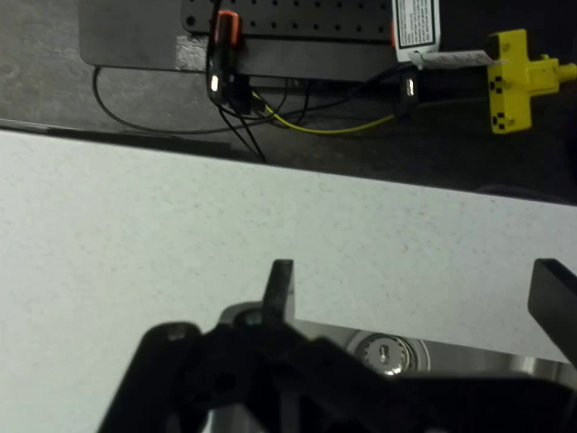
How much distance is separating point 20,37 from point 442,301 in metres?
1.641

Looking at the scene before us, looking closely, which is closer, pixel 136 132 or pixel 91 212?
pixel 91 212

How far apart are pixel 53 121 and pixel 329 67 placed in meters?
1.300

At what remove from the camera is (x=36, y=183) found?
0.485 m

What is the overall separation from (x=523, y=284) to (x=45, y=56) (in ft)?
5.288

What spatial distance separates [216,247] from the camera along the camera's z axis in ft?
1.496

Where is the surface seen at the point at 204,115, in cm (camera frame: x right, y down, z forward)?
(-26.6, -32.2, 143.1)

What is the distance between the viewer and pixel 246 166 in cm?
44.0

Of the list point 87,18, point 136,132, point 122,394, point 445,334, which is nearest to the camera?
point 122,394

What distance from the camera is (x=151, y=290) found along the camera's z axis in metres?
0.475

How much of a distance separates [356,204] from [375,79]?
18.1 centimetres

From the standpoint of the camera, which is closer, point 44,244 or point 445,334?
point 445,334

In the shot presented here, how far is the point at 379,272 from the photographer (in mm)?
429

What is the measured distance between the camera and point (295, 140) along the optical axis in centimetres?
136.2

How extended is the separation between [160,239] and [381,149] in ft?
3.185

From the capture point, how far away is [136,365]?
0.329 feet

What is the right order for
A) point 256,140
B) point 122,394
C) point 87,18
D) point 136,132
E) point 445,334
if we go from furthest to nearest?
point 136,132, point 256,140, point 87,18, point 445,334, point 122,394

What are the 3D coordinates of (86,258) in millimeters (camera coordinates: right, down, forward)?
(-212, 44, 484)

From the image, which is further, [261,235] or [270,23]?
[270,23]

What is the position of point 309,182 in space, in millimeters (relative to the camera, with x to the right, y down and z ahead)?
(21, -33, 430)

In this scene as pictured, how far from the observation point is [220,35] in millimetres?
536

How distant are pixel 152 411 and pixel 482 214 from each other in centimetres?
38.2

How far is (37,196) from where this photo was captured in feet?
1.594
